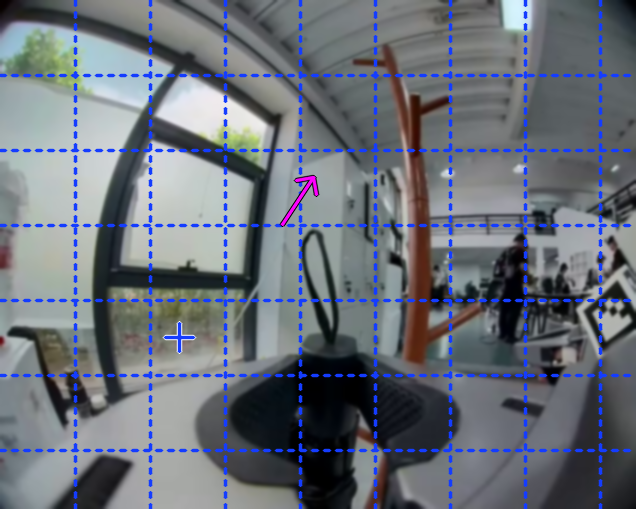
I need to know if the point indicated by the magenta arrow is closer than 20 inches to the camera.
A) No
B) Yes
A
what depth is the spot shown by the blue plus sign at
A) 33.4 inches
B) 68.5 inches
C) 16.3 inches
A
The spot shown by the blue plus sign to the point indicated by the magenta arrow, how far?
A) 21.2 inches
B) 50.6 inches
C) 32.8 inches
B
